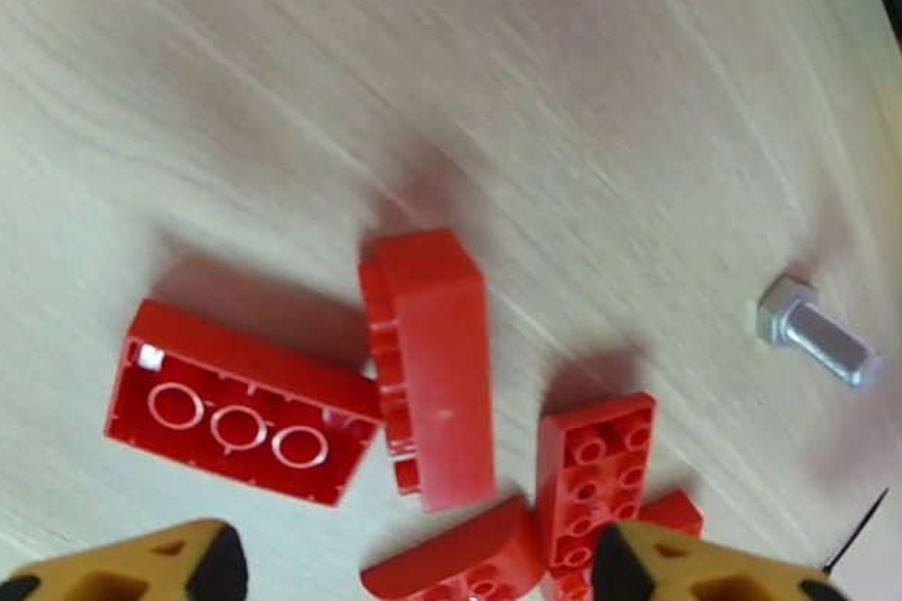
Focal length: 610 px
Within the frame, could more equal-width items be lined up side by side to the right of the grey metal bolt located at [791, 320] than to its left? No.
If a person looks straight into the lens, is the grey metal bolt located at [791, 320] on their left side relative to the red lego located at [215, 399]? Yes.
